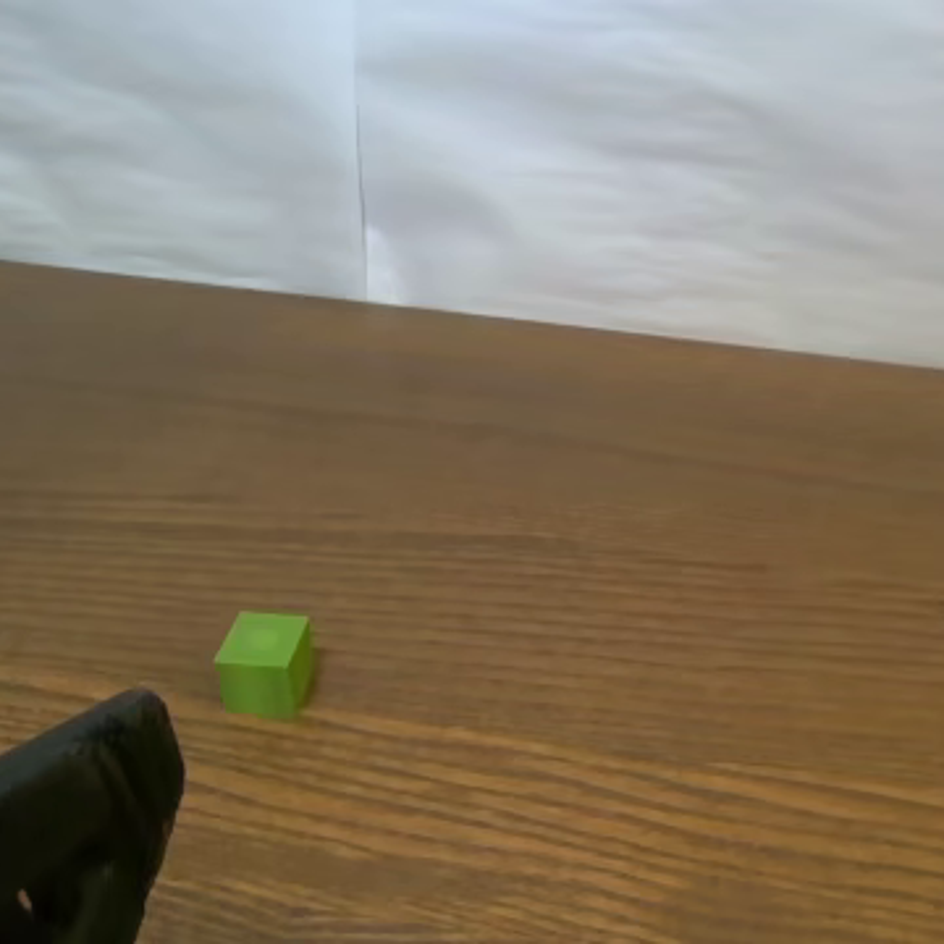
How wide should I open the fingers to get around the green cube at (263, 659)? No need to be exact.
3 cm

Distance of the green cube at (263, 659) from the lens? No need to be exact.
31 cm

